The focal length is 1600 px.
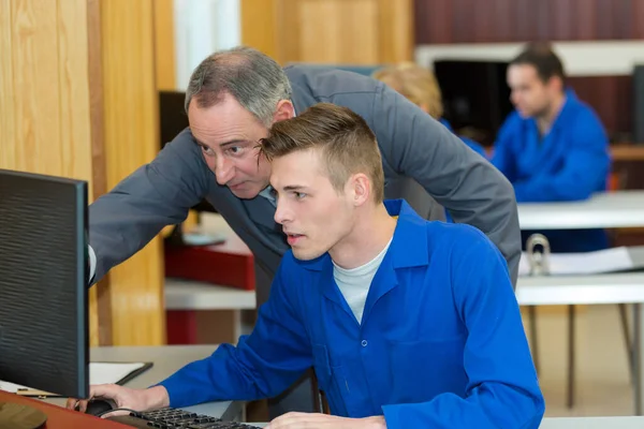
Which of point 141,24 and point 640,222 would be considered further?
point 640,222

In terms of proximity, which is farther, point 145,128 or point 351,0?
point 351,0

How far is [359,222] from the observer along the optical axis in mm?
2621

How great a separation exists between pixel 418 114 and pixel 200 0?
14.9 ft

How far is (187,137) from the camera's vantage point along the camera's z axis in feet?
11.0

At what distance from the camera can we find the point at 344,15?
10.7 m

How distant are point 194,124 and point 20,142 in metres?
0.69

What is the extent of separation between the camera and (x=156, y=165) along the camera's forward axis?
10.8ft

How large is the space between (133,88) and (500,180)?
1033 mm

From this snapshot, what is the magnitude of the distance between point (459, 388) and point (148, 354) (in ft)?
3.57

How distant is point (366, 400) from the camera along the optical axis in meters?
2.74

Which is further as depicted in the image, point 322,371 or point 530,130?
point 530,130

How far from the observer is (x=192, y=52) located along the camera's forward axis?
754 centimetres

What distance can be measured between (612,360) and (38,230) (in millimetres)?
5790

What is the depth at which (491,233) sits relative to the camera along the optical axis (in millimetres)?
3496

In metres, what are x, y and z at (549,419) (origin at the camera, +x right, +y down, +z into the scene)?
(0.40, 0.37, 2.84)

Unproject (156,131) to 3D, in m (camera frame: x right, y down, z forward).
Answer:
(-0.43, -0.22, 4.16)

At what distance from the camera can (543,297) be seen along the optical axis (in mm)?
4732

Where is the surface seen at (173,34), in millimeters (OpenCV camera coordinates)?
(-534, -646, 5753)

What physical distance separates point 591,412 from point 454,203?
10.1 feet

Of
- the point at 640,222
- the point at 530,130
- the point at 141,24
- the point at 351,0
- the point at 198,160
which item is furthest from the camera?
the point at 351,0

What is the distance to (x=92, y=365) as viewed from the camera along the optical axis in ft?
11.0

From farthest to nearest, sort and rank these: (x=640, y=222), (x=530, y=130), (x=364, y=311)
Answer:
(x=530, y=130) → (x=640, y=222) → (x=364, y=311)
